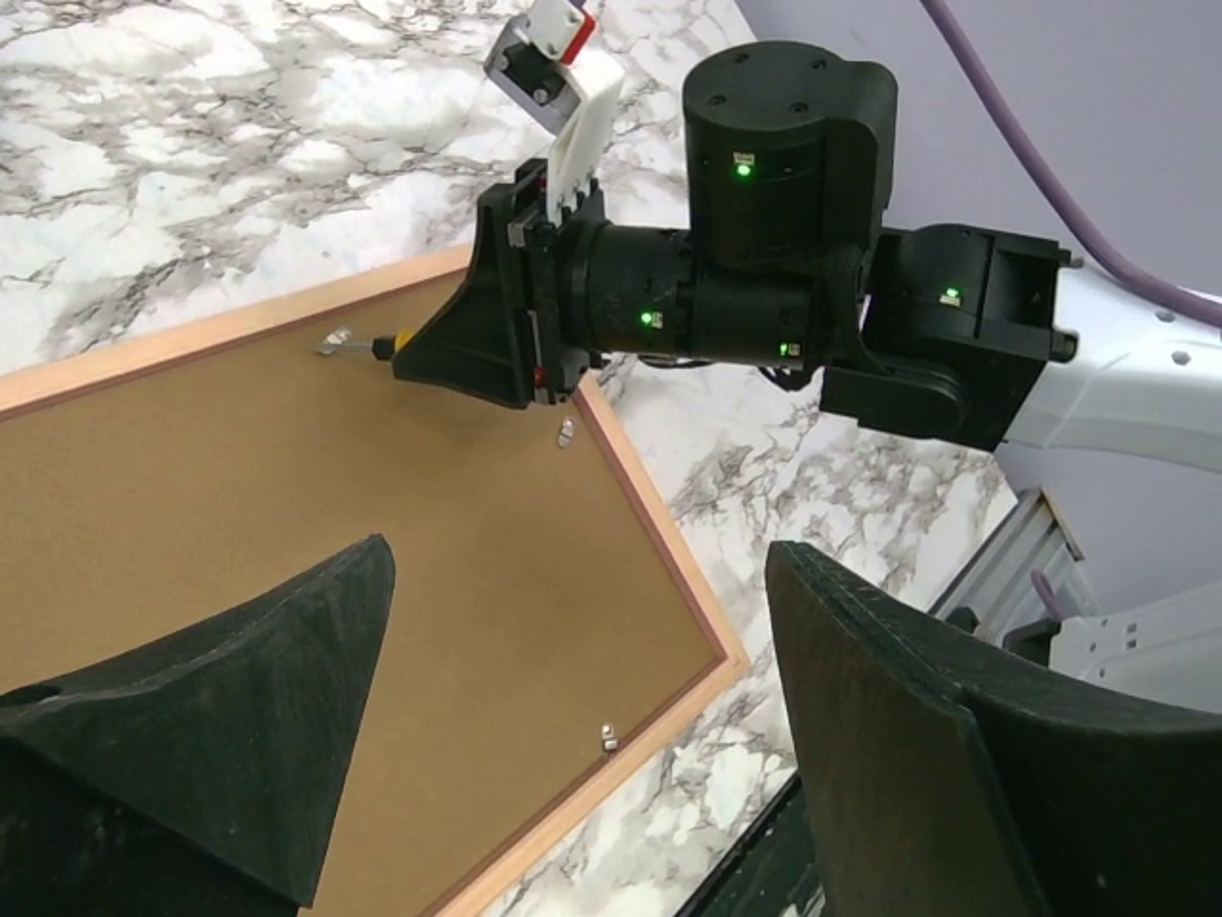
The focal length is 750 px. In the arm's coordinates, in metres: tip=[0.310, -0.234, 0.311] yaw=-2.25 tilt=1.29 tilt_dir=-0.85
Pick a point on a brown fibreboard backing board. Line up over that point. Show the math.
Brown fibreboard backing board: pixel (172, 491)
Spot straight below the gripper: (318, 678)
Error right in the image ≈ -0.081 m
Error up in the image ≈ 0.084 m
Image right, in the arm's axes = (cos(yaw), sin(yaw)) = (cos(-2.25), sin(-2.25)) = (-0.628, -0.778)
Image up, in the arm's axes = (-sin(yaw), cos(yaw)) = (0.778, -0.628)
Move = error right × image right + error up × image up = -0.081 × (-0.628, -0.778) + 0.084 × (0.778, -0.628) = (0.116, 0.010) m
New position = tip + move = (0.310, -0.234) + (0.116, 0.010) = (0.426, -0.224) m
Distance to move = √(0.116² + 0.010²) = 0.116 m
Lined up to begin with (within 0.02 m)? 0.116 ≥ 0.02, so no
